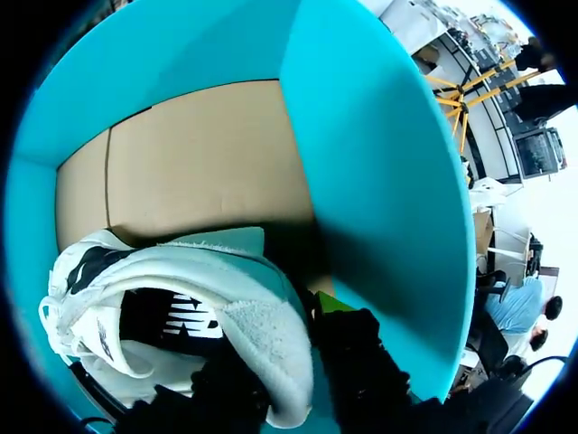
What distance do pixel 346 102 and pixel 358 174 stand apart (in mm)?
40

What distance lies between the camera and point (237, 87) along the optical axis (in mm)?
153

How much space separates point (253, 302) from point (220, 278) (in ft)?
0.054

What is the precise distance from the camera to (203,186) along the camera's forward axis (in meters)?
0.145

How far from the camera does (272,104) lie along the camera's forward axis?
0.534 ft

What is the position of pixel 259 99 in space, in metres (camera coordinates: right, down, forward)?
(-0.042, -0.123, 0.159)

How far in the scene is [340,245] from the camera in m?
0.140

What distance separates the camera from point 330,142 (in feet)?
0.368

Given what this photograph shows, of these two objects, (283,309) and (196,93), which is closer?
(283,309)

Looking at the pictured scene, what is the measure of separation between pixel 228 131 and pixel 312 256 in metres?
0.139

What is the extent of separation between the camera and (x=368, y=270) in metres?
0.108

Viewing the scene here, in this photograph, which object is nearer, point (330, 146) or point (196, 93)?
point (330, 146)

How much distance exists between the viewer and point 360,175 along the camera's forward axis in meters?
0.093

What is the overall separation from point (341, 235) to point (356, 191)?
0.042 meters

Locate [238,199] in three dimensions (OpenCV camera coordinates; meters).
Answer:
(-0.053, -0.020, 0.153)

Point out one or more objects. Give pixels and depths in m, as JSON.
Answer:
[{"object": "white shoe", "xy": [180, 299], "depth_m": 0.093}]

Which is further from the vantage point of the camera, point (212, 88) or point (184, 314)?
point (212, 88)

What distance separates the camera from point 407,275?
0.245 feet
